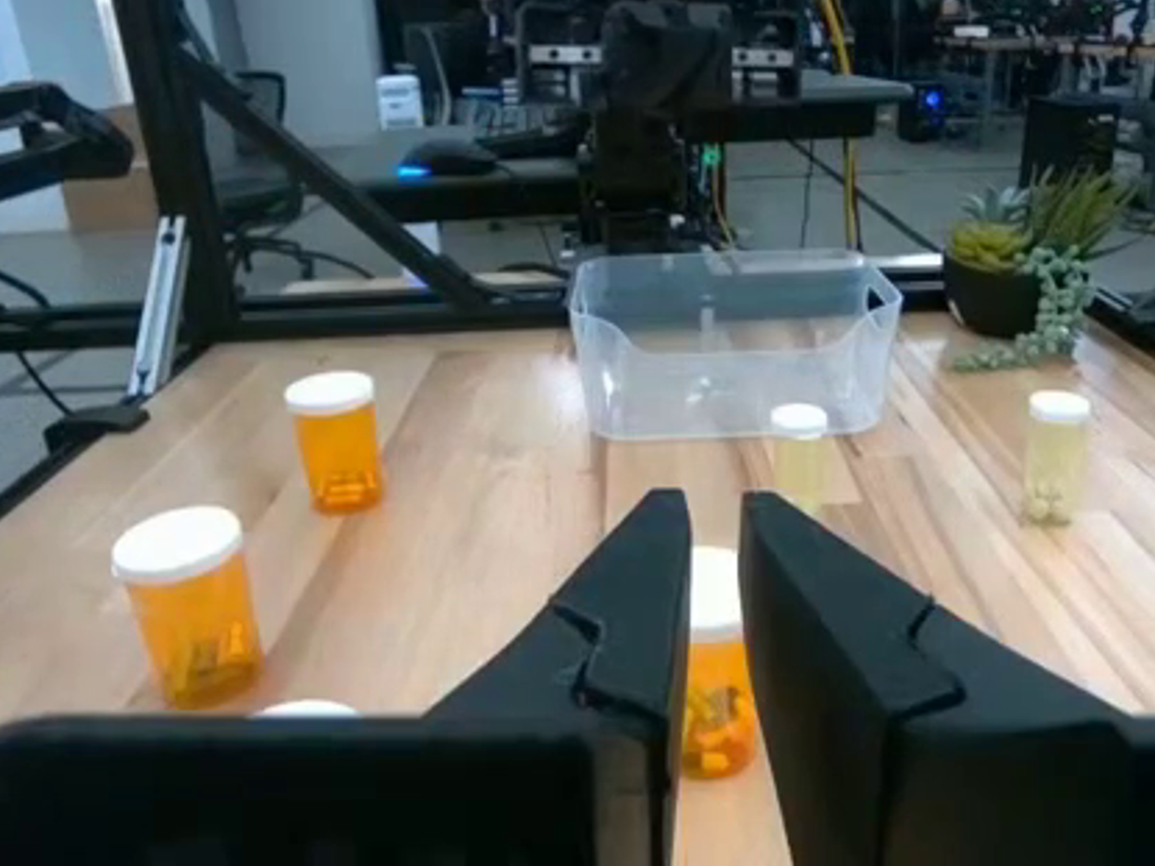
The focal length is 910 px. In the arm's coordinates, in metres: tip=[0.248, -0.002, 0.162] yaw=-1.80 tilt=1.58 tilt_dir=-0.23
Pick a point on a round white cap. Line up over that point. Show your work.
Round white cap: at (329, 394)
Going straight down, the gripper lands: below the picture
Gap right in the picture ~ -0.173 m
Gap up in the picture ~ 0.340 m
Picture right, in the arm's axes = (cos(yaw), sin(yaw)) = (cos(-1.80), sin(-1.80)) = (-0.227, -0.974)
Picture up, in the arm's axes = (-sin(yaw), cos(yaw)) = (0.974, -0.227)
Move = gap right * picture right + gap up * picture up = -0.173 * (-0.227, -0.974) + 0.340 * (0.974, -0.227) = (0.370, 0.091) m
Target = tip + move = (0.248, -0.002) + (0.370, 0.091) = (0.618, 0.089) m
Length of the move = sqrt(0.370**2 + 0.091**2) = 0.381 m
Lined up before the move (within 0.02 m)? 0.381 >= 0.02, so no
